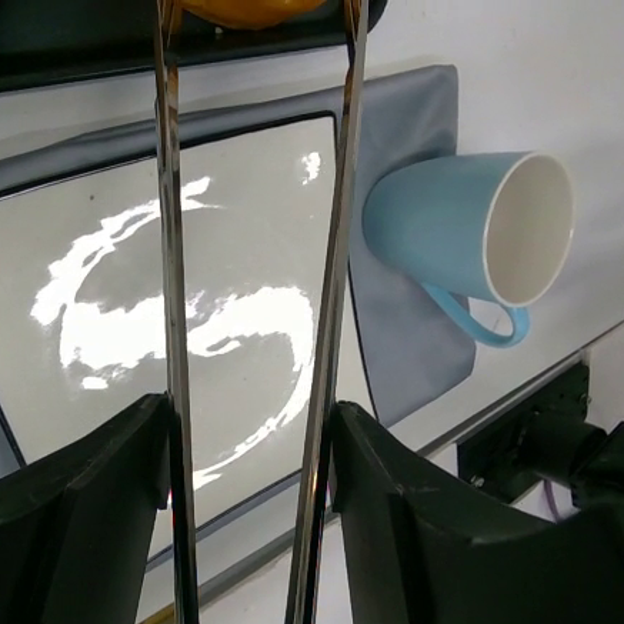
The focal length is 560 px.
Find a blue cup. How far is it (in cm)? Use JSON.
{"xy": [477, 227], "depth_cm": 28.2}
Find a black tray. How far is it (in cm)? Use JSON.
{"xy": [49, 42], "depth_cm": 24.2}
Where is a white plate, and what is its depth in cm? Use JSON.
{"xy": [52, 270], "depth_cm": 25.5}
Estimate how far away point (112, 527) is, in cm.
10.2
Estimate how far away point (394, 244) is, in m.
0.347
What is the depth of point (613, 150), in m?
0.508
